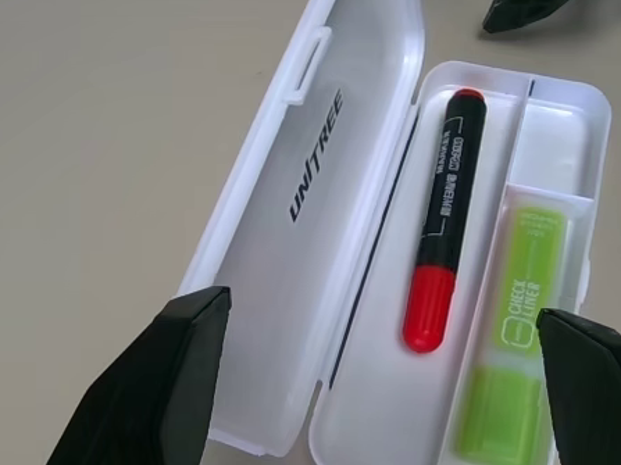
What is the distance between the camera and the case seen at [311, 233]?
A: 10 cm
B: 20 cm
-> B: 20 cm
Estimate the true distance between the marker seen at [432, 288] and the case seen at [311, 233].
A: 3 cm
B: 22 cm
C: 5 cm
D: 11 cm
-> C: 5 cm
